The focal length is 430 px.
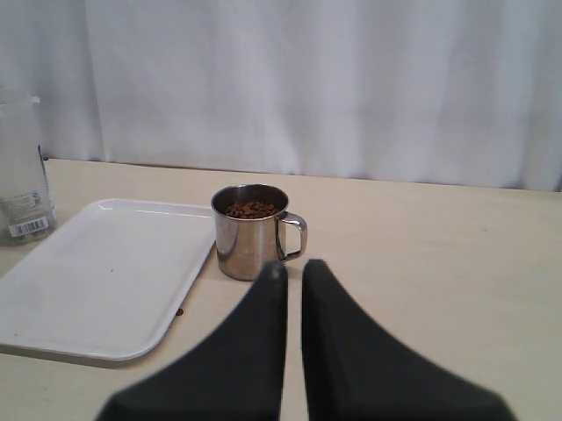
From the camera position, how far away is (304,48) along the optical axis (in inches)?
25.06

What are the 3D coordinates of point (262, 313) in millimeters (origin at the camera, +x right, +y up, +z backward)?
(-4, -24, -86)

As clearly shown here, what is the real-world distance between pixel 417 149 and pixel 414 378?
660 millimetres

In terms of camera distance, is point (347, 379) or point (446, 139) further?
point (446, 139)

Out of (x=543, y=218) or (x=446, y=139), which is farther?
(x=446, y=139)

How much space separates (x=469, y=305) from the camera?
0.443m

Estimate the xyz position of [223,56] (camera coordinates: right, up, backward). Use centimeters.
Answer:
(-8.6, 20.9, -66.0)

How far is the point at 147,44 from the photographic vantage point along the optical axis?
0.669m

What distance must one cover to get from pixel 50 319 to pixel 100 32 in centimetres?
45.4

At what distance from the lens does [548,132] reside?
641 millimetres

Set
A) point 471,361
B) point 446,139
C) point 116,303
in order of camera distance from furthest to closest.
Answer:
point 446,139 → point 116,303 → point 471,361

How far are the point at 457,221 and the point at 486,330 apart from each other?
0.214 metres

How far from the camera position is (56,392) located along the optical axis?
343 mm

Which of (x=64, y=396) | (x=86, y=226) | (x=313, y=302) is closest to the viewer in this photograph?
(x=313, y=302)

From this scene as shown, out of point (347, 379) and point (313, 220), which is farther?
point (313, 220)

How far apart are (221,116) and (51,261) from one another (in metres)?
0.335

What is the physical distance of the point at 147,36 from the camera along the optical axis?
66.3cm

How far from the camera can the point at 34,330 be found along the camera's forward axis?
403 millimetres

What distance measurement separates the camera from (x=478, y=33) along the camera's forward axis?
1.942ft

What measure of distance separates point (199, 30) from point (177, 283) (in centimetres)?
38.5

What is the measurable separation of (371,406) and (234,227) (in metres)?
0.394

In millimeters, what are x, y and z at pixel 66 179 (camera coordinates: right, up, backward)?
(-348, 23, -710)

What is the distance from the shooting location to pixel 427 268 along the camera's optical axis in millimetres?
498
